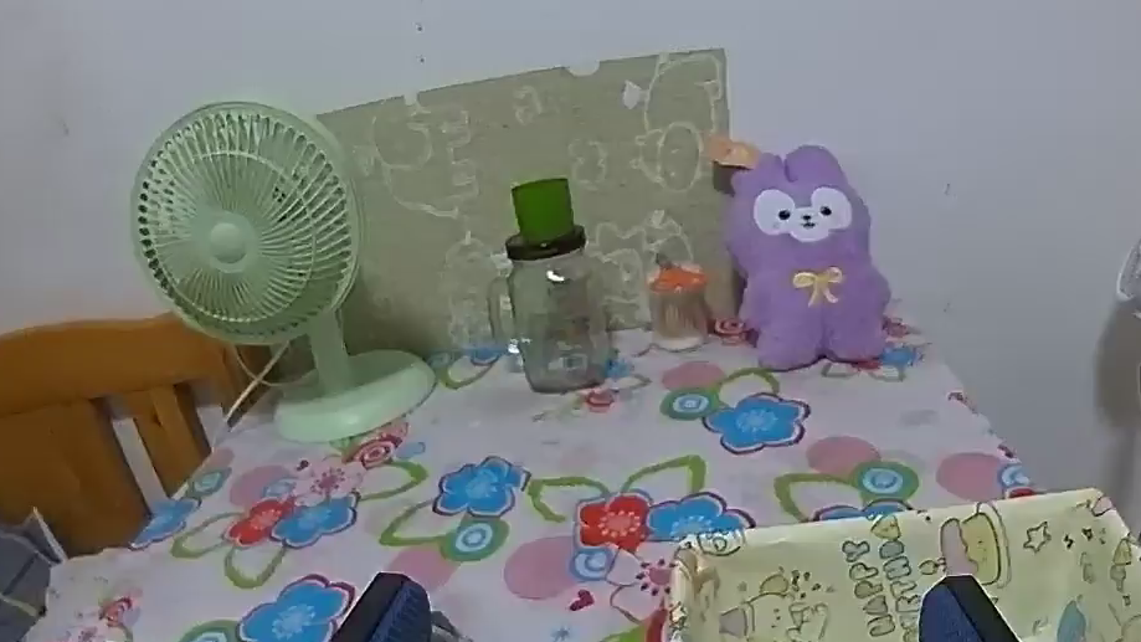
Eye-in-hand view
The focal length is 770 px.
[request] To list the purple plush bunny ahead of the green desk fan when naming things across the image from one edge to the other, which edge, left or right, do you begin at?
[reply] right
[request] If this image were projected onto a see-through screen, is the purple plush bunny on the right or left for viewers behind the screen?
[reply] left
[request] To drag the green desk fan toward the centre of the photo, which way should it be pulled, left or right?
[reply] right
